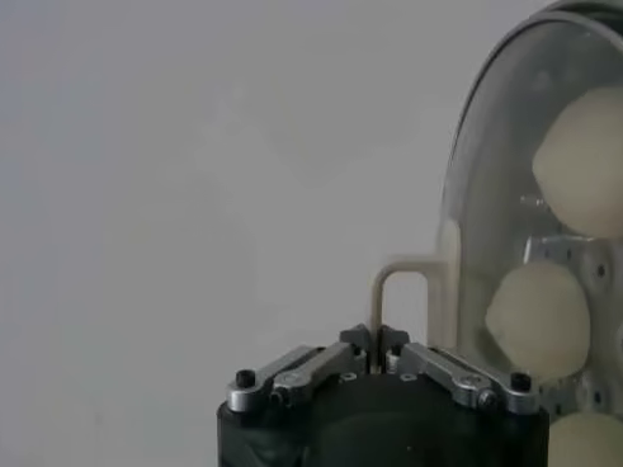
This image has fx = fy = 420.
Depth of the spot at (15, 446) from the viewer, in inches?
roughly 23.3in
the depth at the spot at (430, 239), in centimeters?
roughly 54.5cm
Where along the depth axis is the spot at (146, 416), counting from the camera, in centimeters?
roughly 57.6cm
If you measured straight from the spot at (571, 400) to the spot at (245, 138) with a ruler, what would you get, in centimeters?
roughly 45.5cm
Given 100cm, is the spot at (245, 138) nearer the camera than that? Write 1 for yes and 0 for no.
1
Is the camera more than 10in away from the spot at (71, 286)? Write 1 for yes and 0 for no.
1
